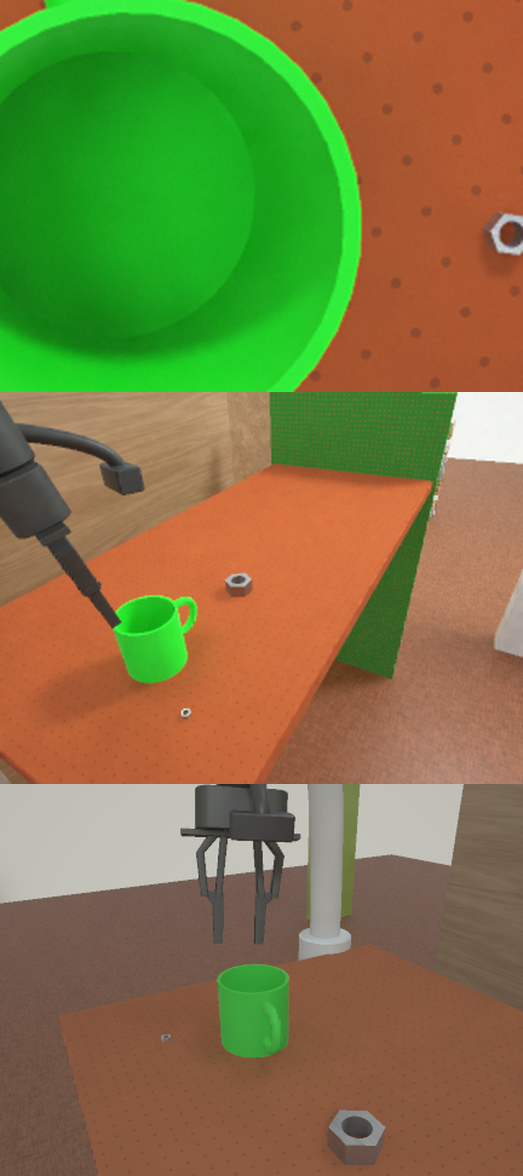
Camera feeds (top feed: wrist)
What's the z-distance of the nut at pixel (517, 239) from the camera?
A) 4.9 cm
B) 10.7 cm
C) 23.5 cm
C
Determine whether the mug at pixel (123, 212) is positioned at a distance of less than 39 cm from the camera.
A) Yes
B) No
A
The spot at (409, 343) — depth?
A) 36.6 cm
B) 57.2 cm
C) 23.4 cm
C
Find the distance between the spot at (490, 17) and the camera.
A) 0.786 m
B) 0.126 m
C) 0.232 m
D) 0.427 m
C
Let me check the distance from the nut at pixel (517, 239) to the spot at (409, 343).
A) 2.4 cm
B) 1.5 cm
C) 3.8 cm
C
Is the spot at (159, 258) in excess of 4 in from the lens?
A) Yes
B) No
A
